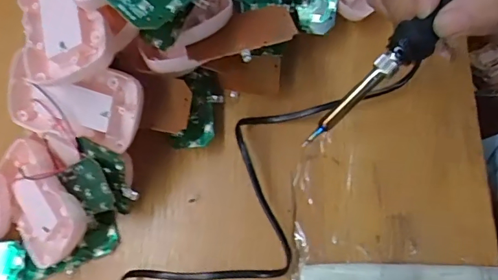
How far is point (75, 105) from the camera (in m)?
0.286
